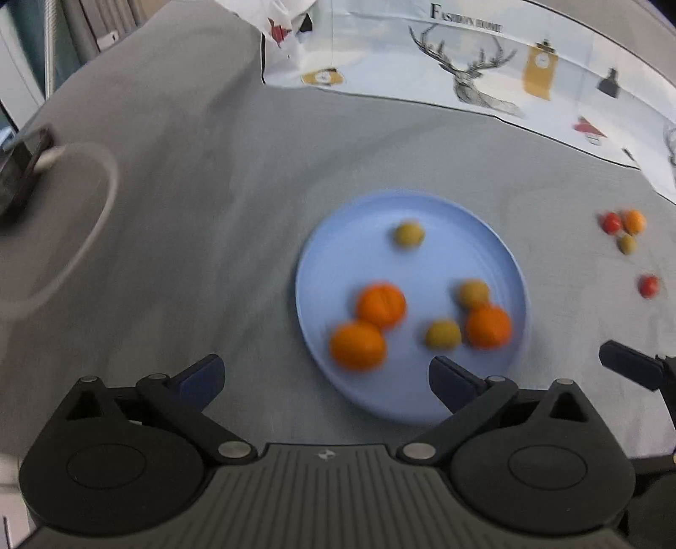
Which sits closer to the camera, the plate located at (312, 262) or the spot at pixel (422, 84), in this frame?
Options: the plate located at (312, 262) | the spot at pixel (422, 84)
the plate located at (312, 262)
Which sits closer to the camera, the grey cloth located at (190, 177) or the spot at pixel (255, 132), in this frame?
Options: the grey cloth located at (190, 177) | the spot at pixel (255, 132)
the grey cloth located at (190, 177)
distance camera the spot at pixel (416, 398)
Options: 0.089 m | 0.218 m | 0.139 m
0.218 m
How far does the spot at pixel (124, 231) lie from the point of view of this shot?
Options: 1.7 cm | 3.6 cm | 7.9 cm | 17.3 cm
17.3 cm
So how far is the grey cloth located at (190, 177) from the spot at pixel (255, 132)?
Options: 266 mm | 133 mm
133 mm
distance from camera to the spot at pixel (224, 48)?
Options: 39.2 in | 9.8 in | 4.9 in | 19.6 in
9.8 in
